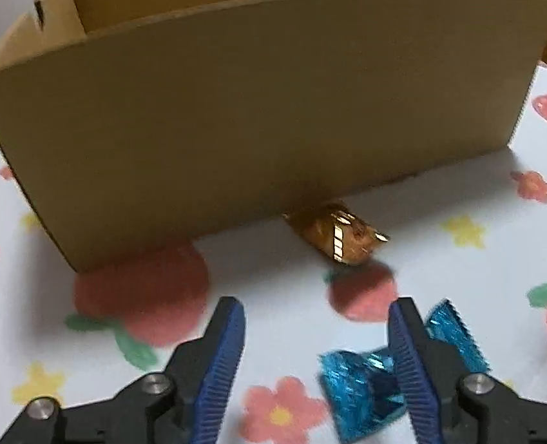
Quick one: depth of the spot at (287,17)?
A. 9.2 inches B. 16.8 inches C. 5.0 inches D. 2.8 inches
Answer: C
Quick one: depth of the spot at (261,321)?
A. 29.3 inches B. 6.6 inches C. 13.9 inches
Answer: B
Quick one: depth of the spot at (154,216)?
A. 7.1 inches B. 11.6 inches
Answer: A
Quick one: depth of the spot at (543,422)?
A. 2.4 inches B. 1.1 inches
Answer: A
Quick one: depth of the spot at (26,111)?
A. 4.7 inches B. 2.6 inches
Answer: A
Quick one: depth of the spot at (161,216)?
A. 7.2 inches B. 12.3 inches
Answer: A
